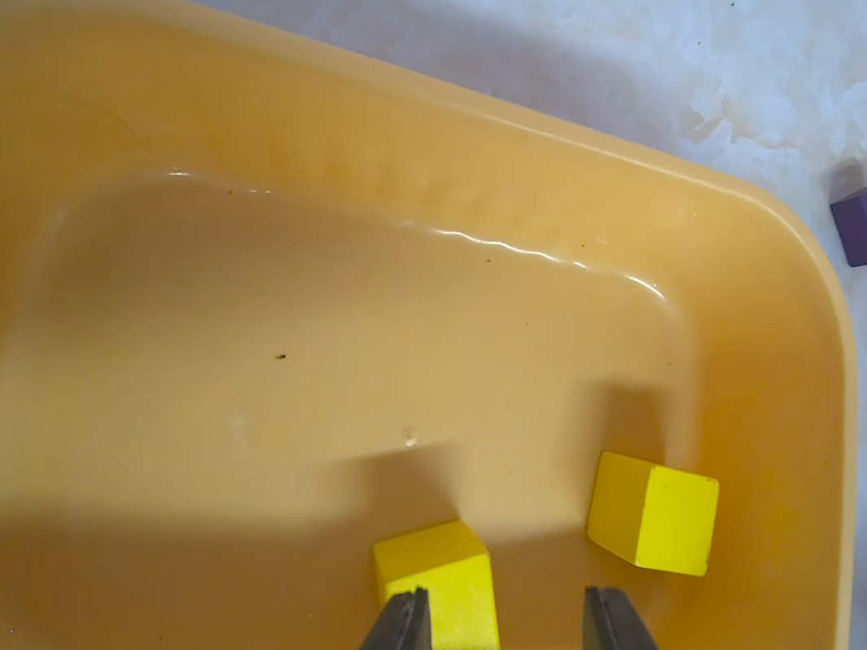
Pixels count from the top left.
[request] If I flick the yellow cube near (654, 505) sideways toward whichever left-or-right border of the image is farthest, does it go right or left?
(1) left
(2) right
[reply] (1) left
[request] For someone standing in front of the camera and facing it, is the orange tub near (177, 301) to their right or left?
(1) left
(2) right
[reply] (2) right
